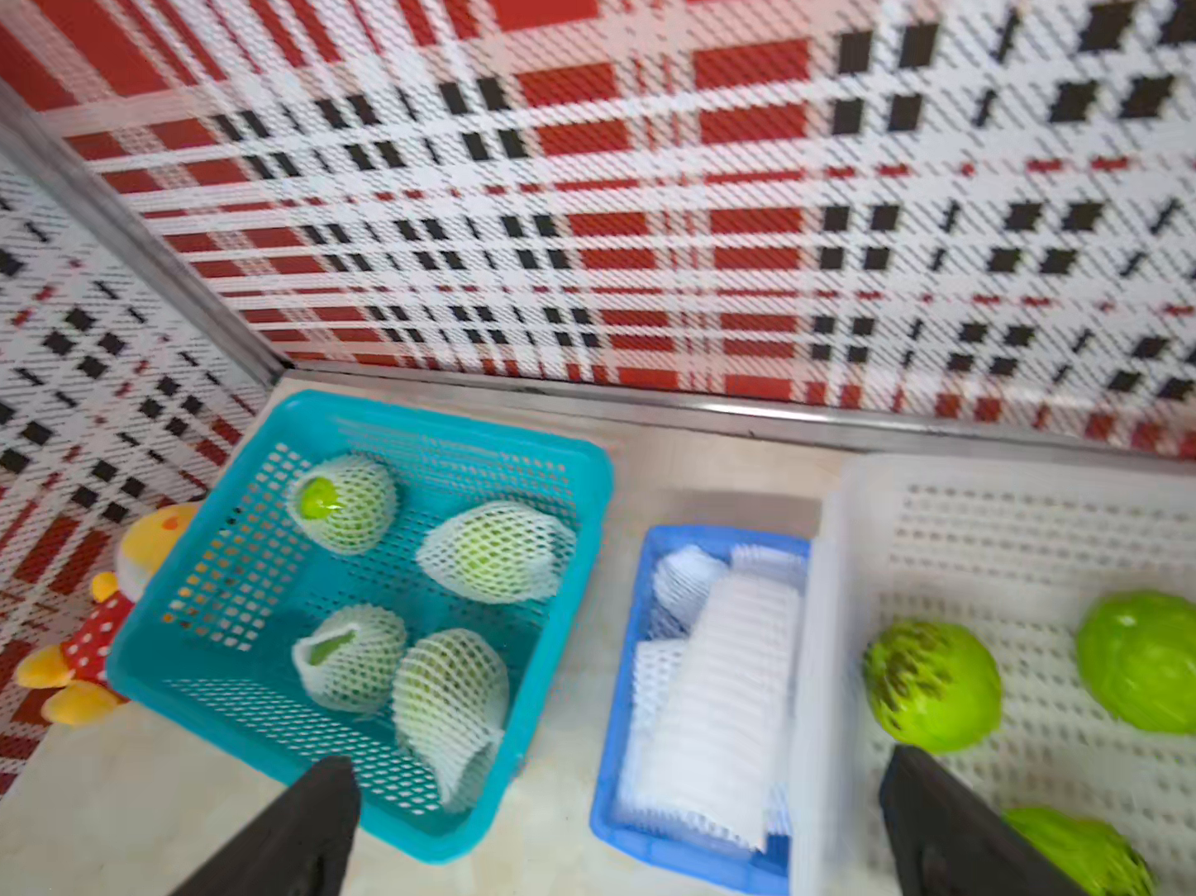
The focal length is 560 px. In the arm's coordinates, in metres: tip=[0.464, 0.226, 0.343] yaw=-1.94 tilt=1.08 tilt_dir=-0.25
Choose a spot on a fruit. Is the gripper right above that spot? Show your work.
Fruit: at (1167, 665)
Spot straight below the gripper: (712, 859)
Offset right in the picture ~ 0.248 m
Offset up in the picture ~ 0.081 m
Picture right, in the arm's axes = (cos(yaw), sin(yaw)) = (cos(-1.94), sin(-1.94)) = (-0.361, -0.933)
Picture up, in the arm's axes = (-sin(yaw), cos(yaw)) = (0.933, -0.361)
Move = offset right * picture right + offset up * picture up = 0.248 * (-0.361, -0.933) + 0.081 * (0.933, -0.361) = (-0.014, -0.261) m
Target = tip + move = (0.464, 0.226) + (-0.014, -0.261) = (0.450, -0.035) m
Length of the move = sqrt((-0.014)**2 + (-0.261)**2) = 0.261 m
Lined up (within 0.02 m)? 0.261 >= 0.02, so no
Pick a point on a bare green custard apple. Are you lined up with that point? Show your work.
Bare green custard apple: at (1084, 847)
Spot straight below the gripper: (712, 859)
Offset right in the picture ~ 0.179 m
Offset up in the picture ~ 0.004 m
Picture right, in the arm's axes = (cos(yaw), sin(yaw)) = (cos(-1.94), sin(-1.94)) = (-0.361, -0.933)
Picture up, in the arm's axes = (-sin(yaw), cos(yaw)) = (0.933, -0.361)
Move = offset right * picture right + offset up * picture up = 0.179 * (-0.361, -0.933) + 0.004 * (0.933, -0.361) = (-0.061, -0.168) m
Target = tip + move = (0.464, 0.226) + (-0.061, -0.168) = (0.403, 0.058) m
Length of the move = sqrt((-0.061)**2 + (-0.168)**2) = 0.179 m
Lined up (within 0.02 m)? 0.179 >= 0.02, so no
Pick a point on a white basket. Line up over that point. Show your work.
White basket: at (985, 544)
Spot straight below the gripper: (712, 859)
Offset right in the picture ~ 0.195 m
Offset up in the picture ~ 0.166 m
Picture right, in the arm's axes = (cos(yaw), sin(yaw)) = (cos(-1.94), sin(-1.94)) = (-0.361, -0.933)
Picture up, in the arm's axes = (-sin(yaw), cos(yaw)) = (0.933, -0.361)
Move = offset right * picture right + offset up * picture up = 0.195 * (-0.361, -0.933) + 0.166 * (0.933, -0.361) = (0.084, -0.242) m
Target = tip + move = (0.464, 0.226) + (0.084, -0.242) = (0.548, -0.016) m
Length of the move = sqrt(0.084**2 + (-0.242)**2) = 0.256 m
Lined up already (within 0.02 m)? 0.256 >= 0.02, so no
